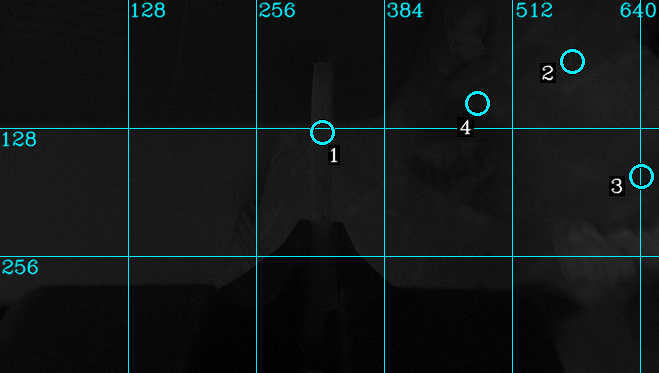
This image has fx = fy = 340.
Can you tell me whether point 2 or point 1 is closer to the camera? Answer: point 1
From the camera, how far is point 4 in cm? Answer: It's 26.0 cm away.
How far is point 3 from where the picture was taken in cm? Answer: 18.8 cm, roughly.
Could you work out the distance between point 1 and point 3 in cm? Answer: Estimated: 18.2 cm.
